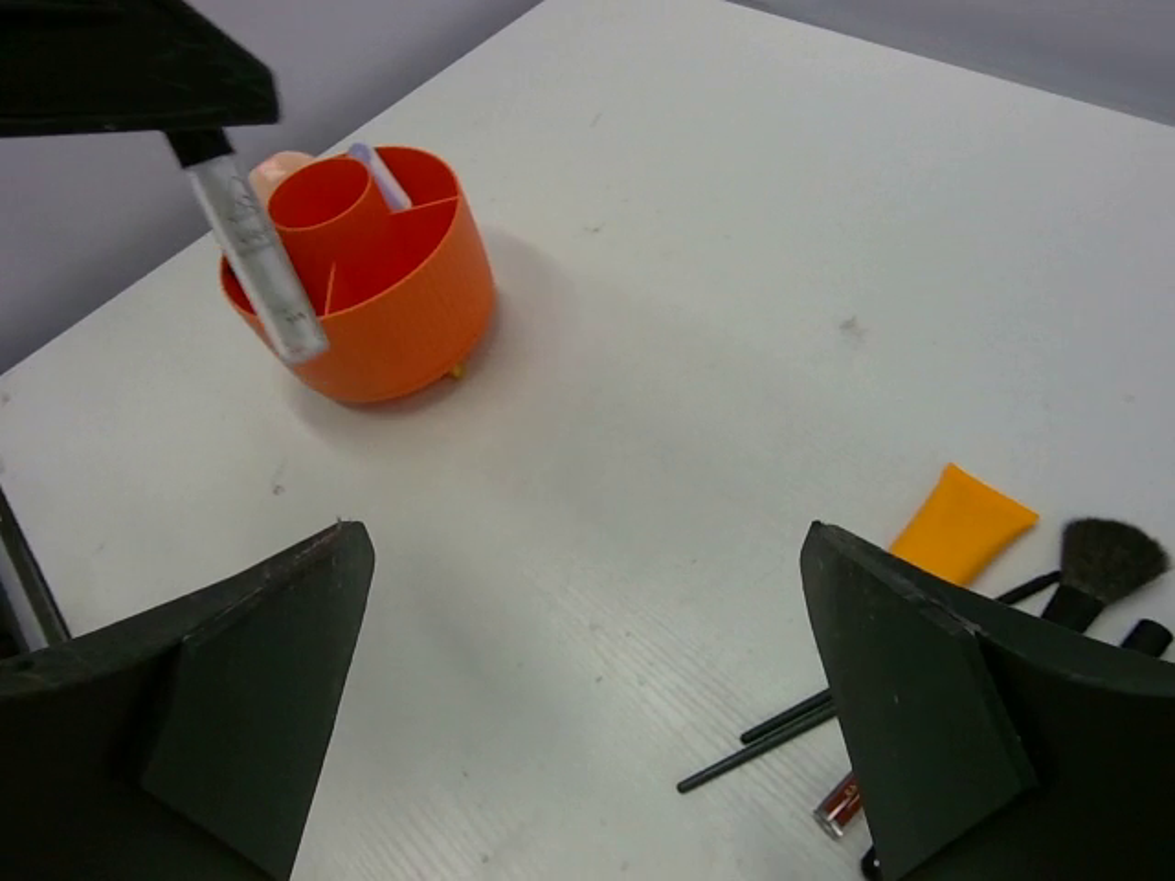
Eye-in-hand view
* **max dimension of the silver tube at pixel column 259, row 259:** 6 centimeters
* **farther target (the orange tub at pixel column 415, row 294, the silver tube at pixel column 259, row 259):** The orange tub
